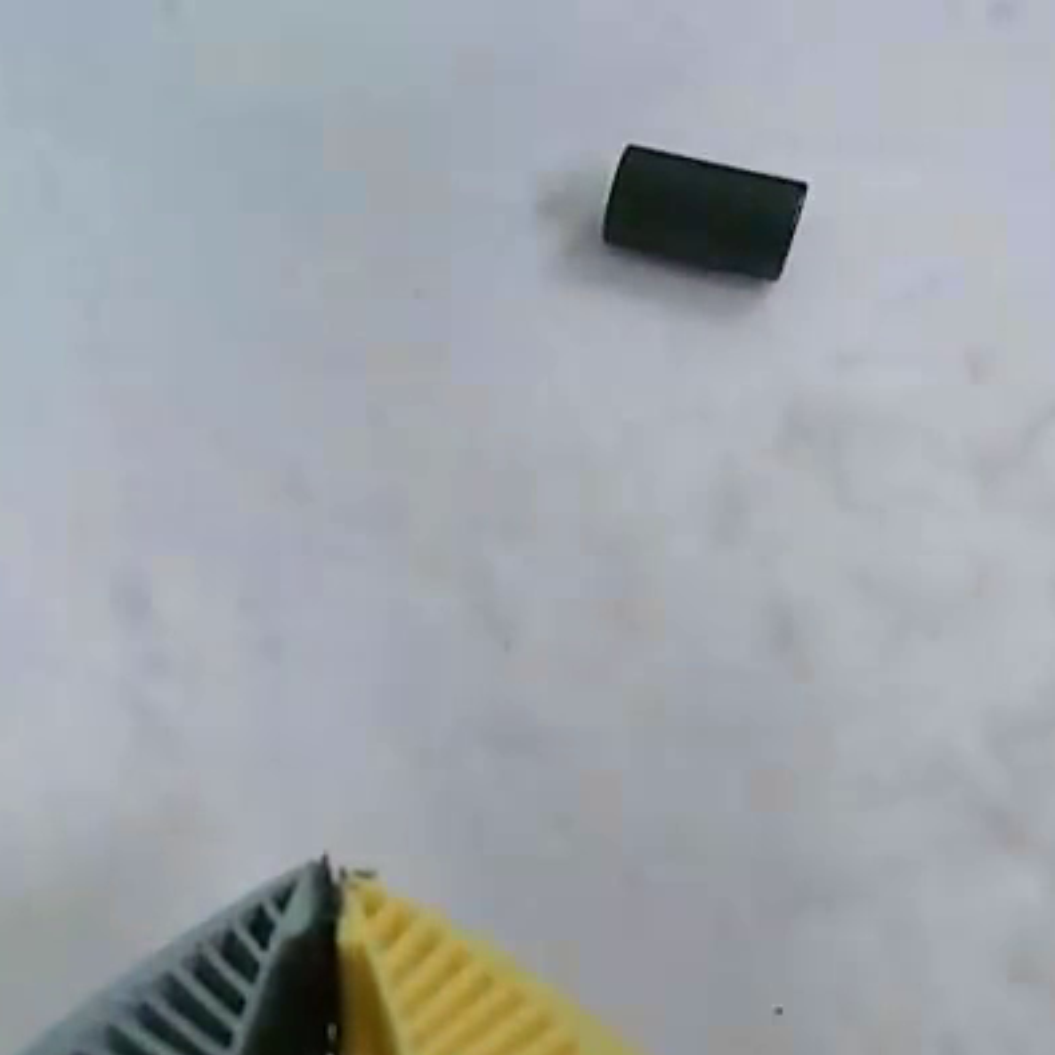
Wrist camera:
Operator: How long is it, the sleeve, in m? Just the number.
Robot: 0.033
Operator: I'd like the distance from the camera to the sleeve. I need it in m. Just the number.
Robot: 0.206
